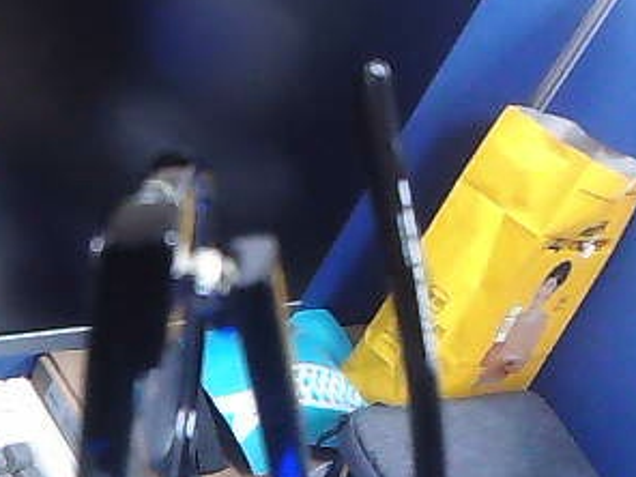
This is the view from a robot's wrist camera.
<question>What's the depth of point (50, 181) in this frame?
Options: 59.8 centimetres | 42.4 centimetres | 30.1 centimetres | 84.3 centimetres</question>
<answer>42.4 centimetres</answer>
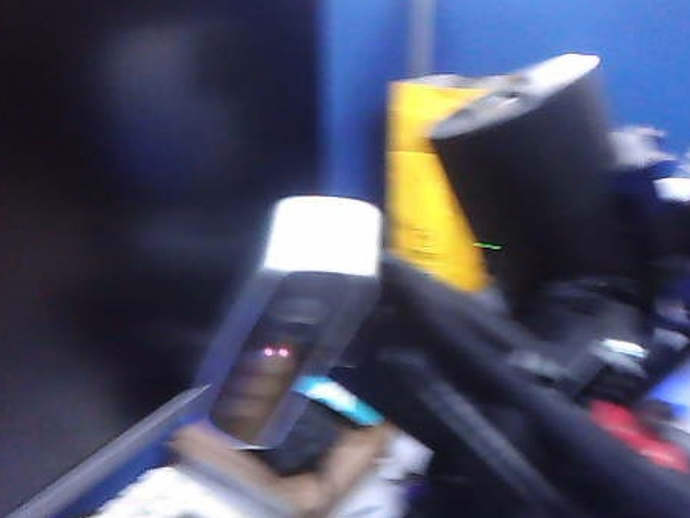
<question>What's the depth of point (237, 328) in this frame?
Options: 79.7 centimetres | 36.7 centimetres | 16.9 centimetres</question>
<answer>16.9 centimetres</answer>
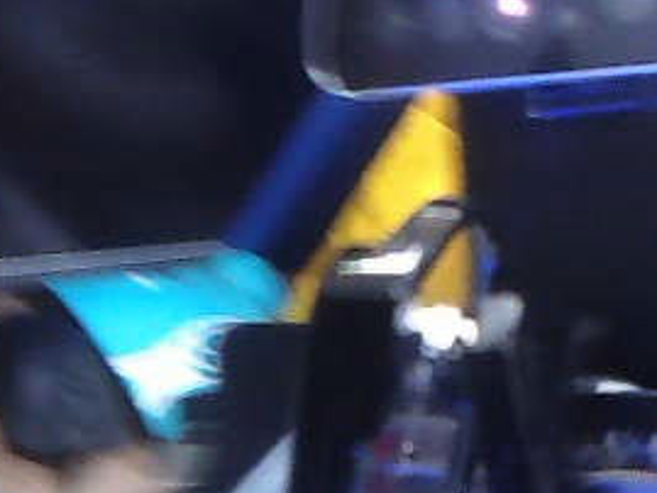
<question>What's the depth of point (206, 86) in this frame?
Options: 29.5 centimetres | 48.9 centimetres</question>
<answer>48.9 centimetres</answer>
